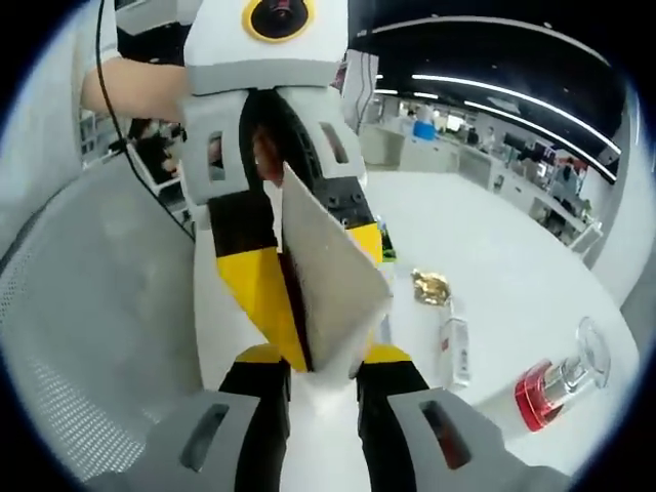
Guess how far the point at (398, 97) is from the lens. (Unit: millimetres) 4352 millimetres
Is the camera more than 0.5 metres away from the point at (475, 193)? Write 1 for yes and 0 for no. 1
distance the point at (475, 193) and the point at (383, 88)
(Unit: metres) 5.319 metres
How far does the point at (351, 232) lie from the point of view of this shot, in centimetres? 8.3 centimetres
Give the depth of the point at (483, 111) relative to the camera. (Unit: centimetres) 337.7 centimetres
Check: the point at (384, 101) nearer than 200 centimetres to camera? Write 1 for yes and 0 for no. 0
